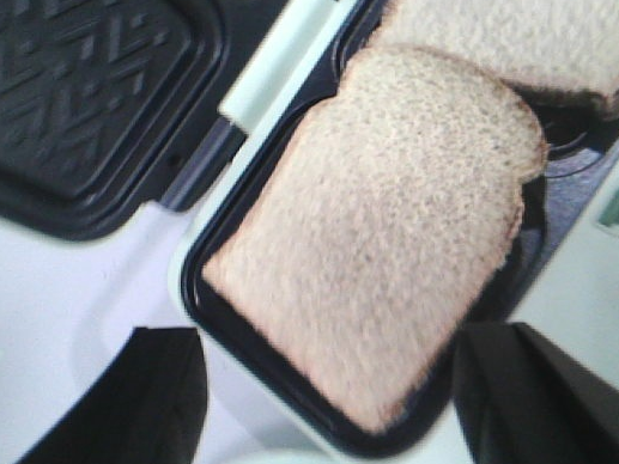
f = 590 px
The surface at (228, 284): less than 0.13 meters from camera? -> nope
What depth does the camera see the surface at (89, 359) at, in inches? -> 14.0 inches
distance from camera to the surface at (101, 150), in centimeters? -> 24.4 centimeters
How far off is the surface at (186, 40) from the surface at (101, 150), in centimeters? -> 5.8 centimeters
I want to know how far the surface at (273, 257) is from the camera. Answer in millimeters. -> 212 millimeters
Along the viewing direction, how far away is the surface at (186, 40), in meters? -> 0.246 meters
